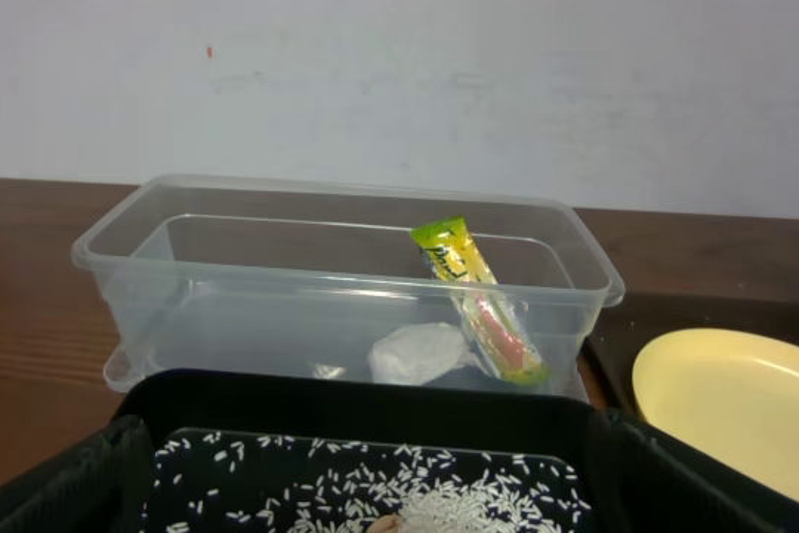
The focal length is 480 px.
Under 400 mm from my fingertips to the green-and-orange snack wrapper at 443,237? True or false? True.
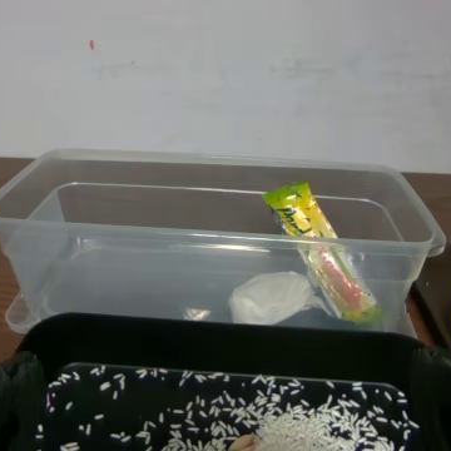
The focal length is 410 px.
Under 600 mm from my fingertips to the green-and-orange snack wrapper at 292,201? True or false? True.
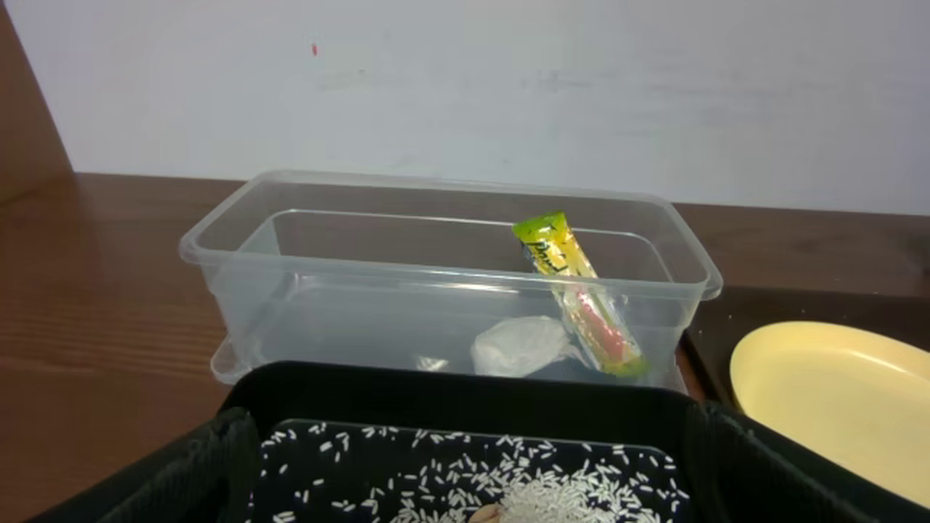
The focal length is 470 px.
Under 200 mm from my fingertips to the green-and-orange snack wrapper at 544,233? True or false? False.
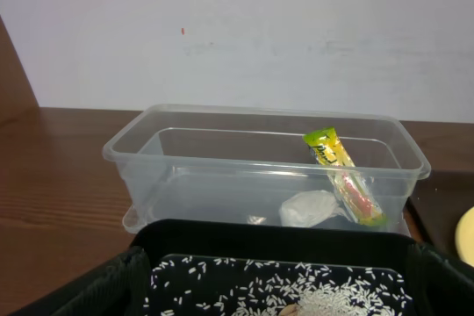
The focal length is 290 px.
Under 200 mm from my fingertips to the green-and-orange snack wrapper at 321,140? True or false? False.
